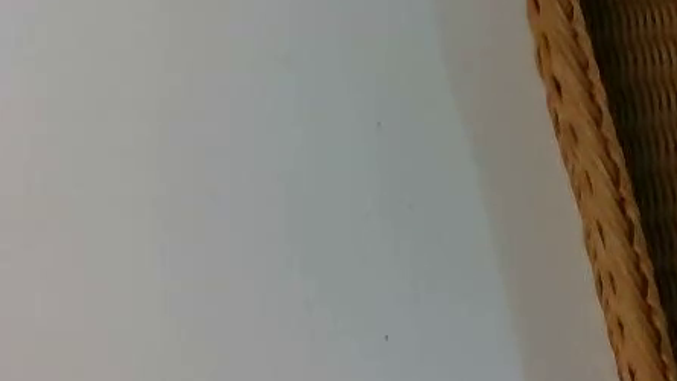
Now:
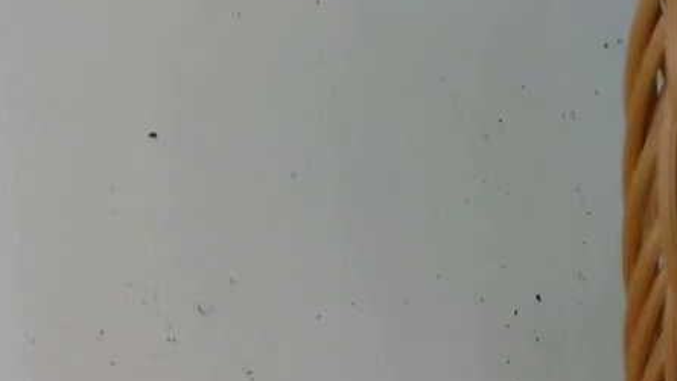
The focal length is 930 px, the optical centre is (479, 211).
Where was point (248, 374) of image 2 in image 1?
[462, 235]
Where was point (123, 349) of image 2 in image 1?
[401, 220]
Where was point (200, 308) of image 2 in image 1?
[433, 201]
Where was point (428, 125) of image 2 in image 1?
[532, 107]
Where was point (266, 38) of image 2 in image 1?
[445, 70]
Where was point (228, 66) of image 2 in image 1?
[430, 84]
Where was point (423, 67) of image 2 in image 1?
[524, 78]
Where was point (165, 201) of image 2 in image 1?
[410, 149]
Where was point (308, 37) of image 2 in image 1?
[464, 68]
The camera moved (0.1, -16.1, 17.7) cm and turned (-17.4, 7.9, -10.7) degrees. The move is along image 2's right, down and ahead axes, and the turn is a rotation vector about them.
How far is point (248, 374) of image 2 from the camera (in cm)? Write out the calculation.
Match in image 1: (462, 235)
Lens distortion: small
Corrected for the turn = (462, 235) rotated by (17.4, -7.9, 10.7) degrees = (352, -71)
Parallax in y = -71 − 374 = -445 px
Pixels from centre = -71 − 211 = -282 px
Depth = (focal length × move down − pixels from centre × move ahead) / parallax = (930 × (-16.1) − (-282) × 17.7) / (-445) = (-14973 − (-4991.4)) / (-445) = -9981.6 / (-445) = 22.4 cm
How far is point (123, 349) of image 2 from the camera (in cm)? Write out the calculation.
Match in image 1: (401, 220)
Lens distortion: small
Corrected for the turn = (401, 220) rotated by (17.4, -7.9, 10.7) degrees = (290, -101)
Parallax in y = -101 − 349 = -450 px
Pixels from centre = -101 − 211 = -312 px
Depth = (focal length × move down − pixels from centre × move ahead) / parallax = (930 × (-16.1) − (-312) × 17.7) / (-450) = (-14973 − (-5522.4)) / (-450) = -9450.6 / (-450) = 21.0 cm
